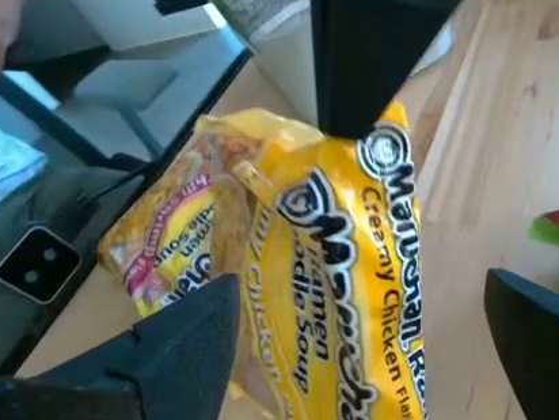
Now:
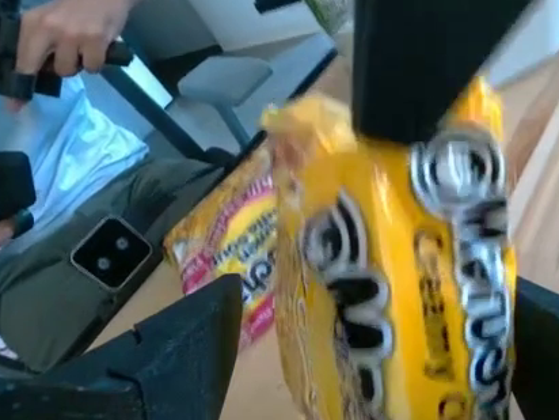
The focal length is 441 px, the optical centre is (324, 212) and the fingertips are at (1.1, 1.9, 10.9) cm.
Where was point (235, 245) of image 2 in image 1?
[177, 242]
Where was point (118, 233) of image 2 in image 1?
[46, 243]
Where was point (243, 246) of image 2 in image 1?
[185, 242]
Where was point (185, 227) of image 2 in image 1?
[119, 231]
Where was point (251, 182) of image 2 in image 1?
[184, 182]
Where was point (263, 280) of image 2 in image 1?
[208, 271]
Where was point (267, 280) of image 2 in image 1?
[211, 270]
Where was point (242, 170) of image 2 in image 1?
[172, 172]
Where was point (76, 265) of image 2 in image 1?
[2, 281]
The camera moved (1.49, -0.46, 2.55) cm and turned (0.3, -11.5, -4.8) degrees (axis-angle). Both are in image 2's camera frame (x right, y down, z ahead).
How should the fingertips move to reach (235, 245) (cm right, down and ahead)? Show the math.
Same point in image 1: (177, 242)
Lens distortion: small
Corrected for the turn = (177, 242) rotated by (-0.3, 11.5, 4.8) degrees = (268, 235)
Parallax in x = 268 - 235 = 33 px
Pixels from centre = 268 - 324 = -56 px
Depth = (focal length × move right - pixels from centre × move ahead) / parallax = (441 × 1.49 - (-56) × 2.55) / 33 = (657.09 - (-142.8)) / 33 = 799.89 / 33 = 24.2 cm
Right of the camera = (x - centre x) × depth / focal length = (235 - 324) × 24.2 / 441 = -4.9 cm
Down from the camera = (y - centre y) × depth / focal length = (245 - 212) × 24.2 / 441 = 1.8 cm
From the fingertips = (right, down, depth) - fingertips = (-4.9, 1.8, 24.2) - (1.1, 1.9, 10.9) = (-6.0, -0.1, 13.3) cm
Is that point where the fingertips would close? no
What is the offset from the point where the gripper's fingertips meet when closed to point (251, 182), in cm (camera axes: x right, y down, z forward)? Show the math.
Same point in image 1: (184, 182)
Lens distortion: small
Corrected for the turn = (184, 182) rotated by (-0.3, 11.5, 4.8) degrees = (279, 178)
Parallax in x = 279 - 251 = 28 px
Pixels from centre = 279 - 324 = -45 px
Depth = (focal length × move right - pixels from centre × move ahead) / parallax = (441 × 1.49 - (-45) × 2.55) / 28 = (657.09 - (-114.75)) / 28 = 771.84 / 28 = 27.6 cm
Right of the camera = (x - centre x) × depth / focal length = (251 - 324) × 27.6 / 441 = -4.6 cm
Down from the camera = (y - centre y) × depth / focal length = (182 - 212) × 27.6 / 441 = -1.9 cm
From the fingertips = (right, down, depth) - fingertips = (-4.6, -1.9, 27.6) - (1.1, 1.9, 10.9) = (-5.7, -3.8, 16.7) cm
Is that point where the fingertips would close? no
